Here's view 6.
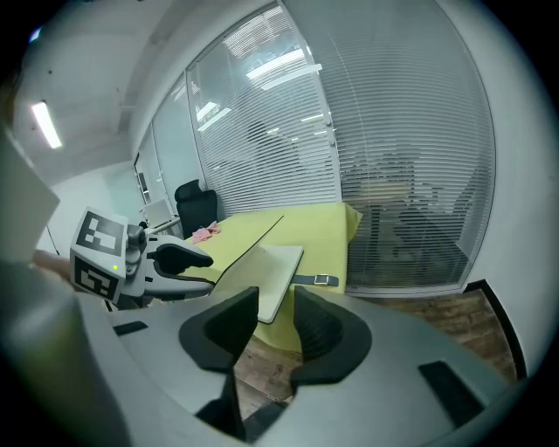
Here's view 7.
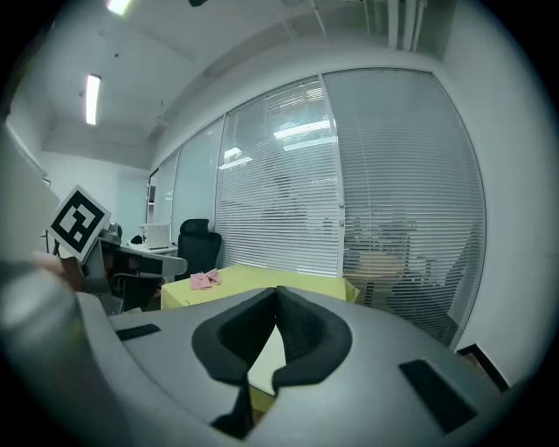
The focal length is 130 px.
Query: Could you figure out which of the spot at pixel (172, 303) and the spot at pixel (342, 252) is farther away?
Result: The spot at pixel (342, 252)
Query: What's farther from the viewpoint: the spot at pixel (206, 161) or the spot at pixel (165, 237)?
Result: The spot at pixel (206, 161)
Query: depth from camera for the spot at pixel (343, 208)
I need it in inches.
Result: 28.2 in
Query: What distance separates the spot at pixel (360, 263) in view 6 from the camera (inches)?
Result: 31.5 in
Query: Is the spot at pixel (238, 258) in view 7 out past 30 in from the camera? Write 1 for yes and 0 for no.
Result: 1
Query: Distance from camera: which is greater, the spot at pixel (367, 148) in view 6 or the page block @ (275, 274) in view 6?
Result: The spot at pixel (367, 148) in view 6
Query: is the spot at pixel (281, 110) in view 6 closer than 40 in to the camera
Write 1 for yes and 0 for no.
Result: 1
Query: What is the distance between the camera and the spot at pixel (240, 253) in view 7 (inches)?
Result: 40.4 in
